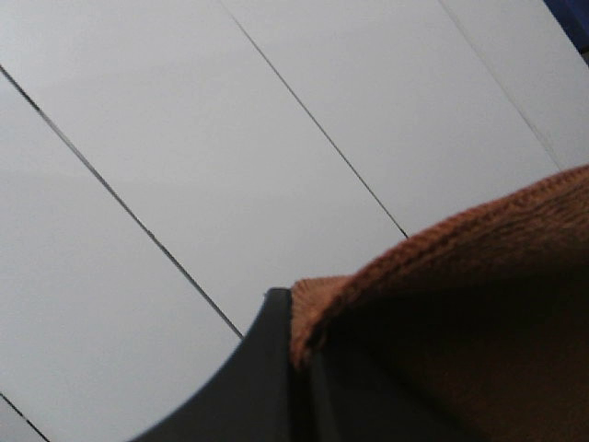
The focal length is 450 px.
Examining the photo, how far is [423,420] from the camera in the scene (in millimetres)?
63

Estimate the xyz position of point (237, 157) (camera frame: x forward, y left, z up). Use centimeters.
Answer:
(69.2, 8.4, 6.5)

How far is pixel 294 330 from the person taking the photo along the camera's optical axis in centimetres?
9.6

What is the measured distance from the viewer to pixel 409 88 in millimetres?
804

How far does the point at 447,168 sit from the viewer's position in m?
0.81

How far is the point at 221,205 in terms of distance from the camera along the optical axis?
26.72 inches

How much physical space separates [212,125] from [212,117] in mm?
13

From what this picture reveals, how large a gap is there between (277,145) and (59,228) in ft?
1.08

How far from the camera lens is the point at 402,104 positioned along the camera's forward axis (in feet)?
2.61

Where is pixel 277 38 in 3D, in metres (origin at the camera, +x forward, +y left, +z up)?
(0.730, 0.024, 0.260)

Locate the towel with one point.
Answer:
[460,249]

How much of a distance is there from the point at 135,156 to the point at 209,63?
0.18 metres

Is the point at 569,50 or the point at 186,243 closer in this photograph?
the point at 186,243

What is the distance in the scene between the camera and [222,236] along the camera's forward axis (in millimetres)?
676

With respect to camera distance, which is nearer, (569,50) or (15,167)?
(15,167)

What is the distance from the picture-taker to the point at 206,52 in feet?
2.26

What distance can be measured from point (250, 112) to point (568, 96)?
65.5 cm
